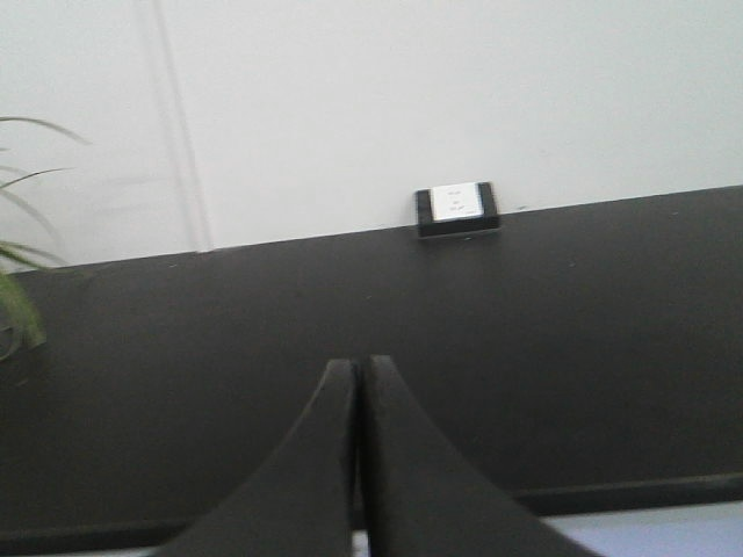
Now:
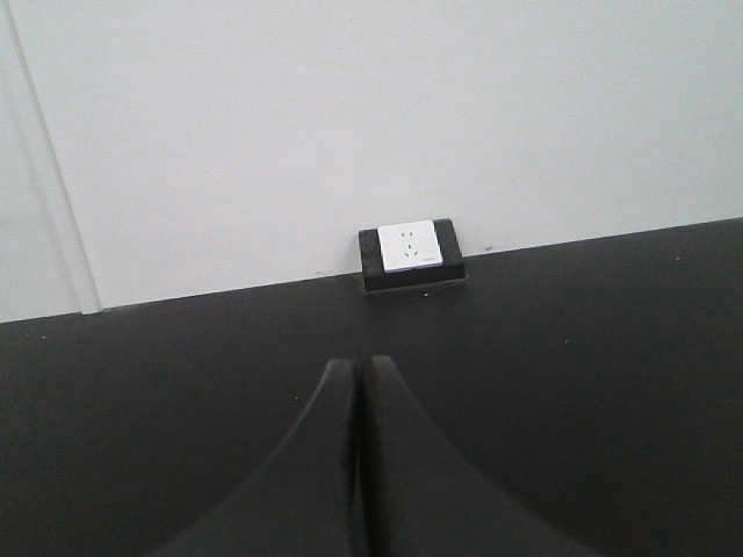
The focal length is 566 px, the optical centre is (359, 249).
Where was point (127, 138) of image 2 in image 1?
[238, 114]
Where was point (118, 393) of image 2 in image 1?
[240, 297]
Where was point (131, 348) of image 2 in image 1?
[242, 272]
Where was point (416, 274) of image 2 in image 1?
[460, 224]
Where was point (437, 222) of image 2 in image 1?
[479, 184]
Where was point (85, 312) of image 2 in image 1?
[199, 251]
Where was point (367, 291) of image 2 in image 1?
[421, 237]
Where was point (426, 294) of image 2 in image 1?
[468, 238]
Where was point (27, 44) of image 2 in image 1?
[167, 41]
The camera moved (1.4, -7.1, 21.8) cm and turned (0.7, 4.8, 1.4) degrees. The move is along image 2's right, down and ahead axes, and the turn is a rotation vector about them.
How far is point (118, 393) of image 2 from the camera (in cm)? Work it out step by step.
Same point in image 1: (240, 297)
Lens distortion: small
Corrected for the turn = (240, 297) rotated by (-0.7, -4.8, -1.4) degrees = (191, 309)
Parallax in y = 309 - 393 = -84 px
Pixels from centre = 309 - 249 = 60 px
Depth = (focal length * move down - pixels from centre * move ahead) / parallax = (566 * (-7.1) - 60 * 21.8) / (-84) = (-4018.6 - 1308) / (-84) = -5326.6 / (-84) = 63.4 cm
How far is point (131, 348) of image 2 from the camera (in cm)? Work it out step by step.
Same point in image 1: (242, 272)
Lens distortion: small
Corrected for the turn = (242, 272) rotated by (-0.7, -4.8, -1.4) degrees = (192, 283)
Parallax in y = 283 - 348 = -65 px
Pixels from centre = 283 - 249 = 34 px
Depth = (focal length * move down - pixels from centre * move ahead) / parallax = (566 * (-7.1) - 34 * 21.8) / (-65) = (-4018.6 - 741.2) / (-65) = -4759.8 / (-65) = 73.2 cm
